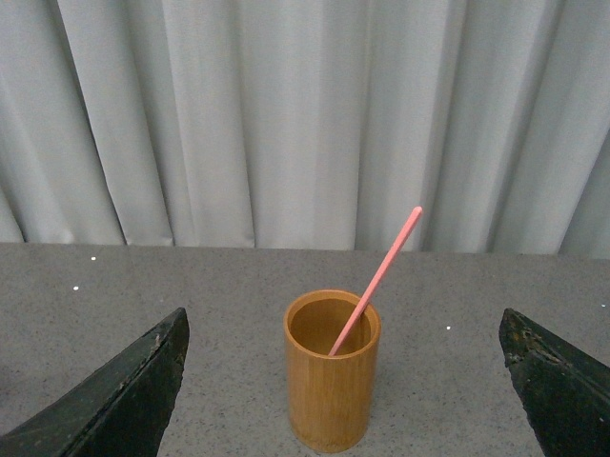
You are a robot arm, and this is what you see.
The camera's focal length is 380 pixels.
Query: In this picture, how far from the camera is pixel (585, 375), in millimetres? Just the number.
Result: 73
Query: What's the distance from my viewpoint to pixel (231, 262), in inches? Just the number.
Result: 24.0
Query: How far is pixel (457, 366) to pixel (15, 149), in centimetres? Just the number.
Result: 70.6
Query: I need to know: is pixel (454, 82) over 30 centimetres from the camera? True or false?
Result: True.
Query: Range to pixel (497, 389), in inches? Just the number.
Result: 16.0
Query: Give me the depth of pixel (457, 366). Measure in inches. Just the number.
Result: 17.1
